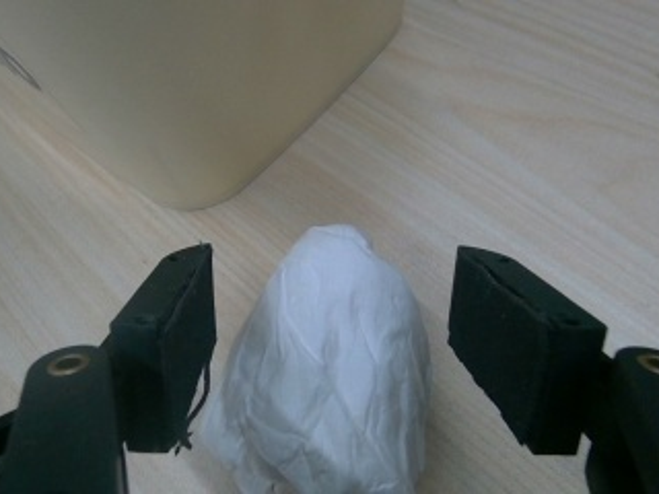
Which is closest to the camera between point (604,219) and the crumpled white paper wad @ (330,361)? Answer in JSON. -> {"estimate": "crumpled white paper wad @ (330,361)"}
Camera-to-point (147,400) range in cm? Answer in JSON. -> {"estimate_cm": 6.7}
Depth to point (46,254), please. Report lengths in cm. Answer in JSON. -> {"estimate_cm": 15.1}
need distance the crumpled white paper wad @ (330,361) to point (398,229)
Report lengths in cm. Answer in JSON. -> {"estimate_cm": 7.5}
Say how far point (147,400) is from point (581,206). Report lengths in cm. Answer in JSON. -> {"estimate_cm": 14.2}
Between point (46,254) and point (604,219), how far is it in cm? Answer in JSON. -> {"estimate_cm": 18.8}
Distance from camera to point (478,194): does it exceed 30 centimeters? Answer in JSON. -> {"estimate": false}
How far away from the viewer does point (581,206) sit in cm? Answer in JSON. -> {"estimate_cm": 15.1}
